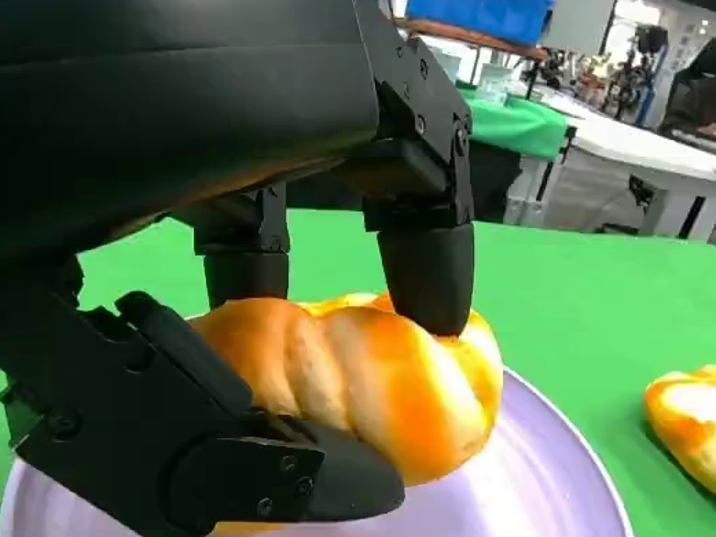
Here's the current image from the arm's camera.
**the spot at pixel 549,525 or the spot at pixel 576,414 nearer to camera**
spot at pixel 549,525

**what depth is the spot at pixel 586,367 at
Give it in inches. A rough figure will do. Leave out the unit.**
12

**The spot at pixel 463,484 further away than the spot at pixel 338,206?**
nope

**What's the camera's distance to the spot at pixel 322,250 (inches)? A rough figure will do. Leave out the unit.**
16

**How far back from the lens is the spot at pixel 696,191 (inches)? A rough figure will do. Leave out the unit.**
40

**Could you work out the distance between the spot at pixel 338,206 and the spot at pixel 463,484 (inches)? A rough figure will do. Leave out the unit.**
26

